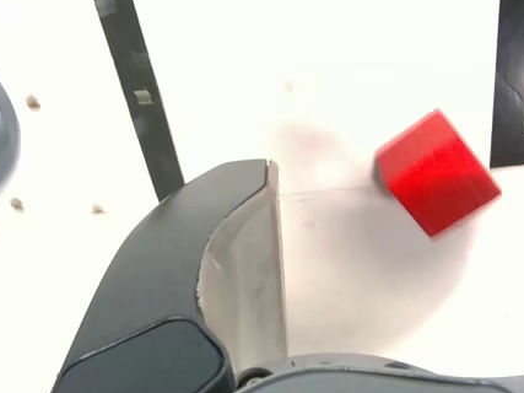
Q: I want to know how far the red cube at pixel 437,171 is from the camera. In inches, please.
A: 8.8in
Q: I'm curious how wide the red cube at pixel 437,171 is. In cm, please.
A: 4.0cm
